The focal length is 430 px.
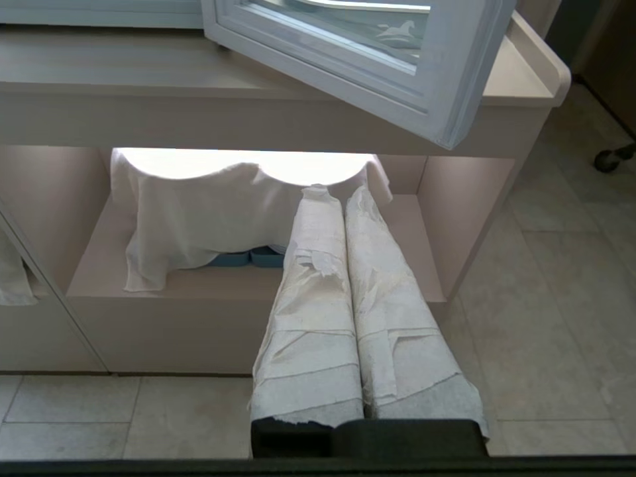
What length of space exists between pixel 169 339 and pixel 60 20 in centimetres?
71.4

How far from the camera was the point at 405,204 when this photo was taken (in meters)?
1.148

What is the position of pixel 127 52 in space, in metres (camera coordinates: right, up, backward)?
(-0.265, 0.257, -0.586)

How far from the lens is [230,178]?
2.698ft

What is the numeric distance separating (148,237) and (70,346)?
42.6 centimetres

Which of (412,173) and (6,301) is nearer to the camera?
(6,301)

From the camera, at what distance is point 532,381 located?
1270mm

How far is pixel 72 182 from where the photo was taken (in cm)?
91.0

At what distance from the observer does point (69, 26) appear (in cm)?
62.5

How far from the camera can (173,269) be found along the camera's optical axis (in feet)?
3.081

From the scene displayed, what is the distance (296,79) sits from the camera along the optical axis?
0.560 m

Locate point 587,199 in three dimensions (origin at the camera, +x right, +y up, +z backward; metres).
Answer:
(1.095, 0.160, -1.777)

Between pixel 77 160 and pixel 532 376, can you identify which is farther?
pixel 532 376

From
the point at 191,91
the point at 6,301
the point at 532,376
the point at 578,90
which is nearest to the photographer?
the point at 191,91

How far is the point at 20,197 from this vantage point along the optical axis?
740 millimetres

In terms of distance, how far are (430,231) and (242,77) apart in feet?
2.126

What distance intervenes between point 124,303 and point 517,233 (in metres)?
1.374

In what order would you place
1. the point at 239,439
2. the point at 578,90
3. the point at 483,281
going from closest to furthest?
the point at 239,439, the point at 483,281, the point at 578,90

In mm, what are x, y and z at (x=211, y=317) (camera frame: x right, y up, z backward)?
(-244, -180, -971)

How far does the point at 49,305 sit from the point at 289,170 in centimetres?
60.4

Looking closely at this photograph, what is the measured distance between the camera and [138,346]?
3.482 ft

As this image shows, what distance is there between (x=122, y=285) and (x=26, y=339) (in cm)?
33.3

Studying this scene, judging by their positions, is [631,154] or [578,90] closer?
[631,154]
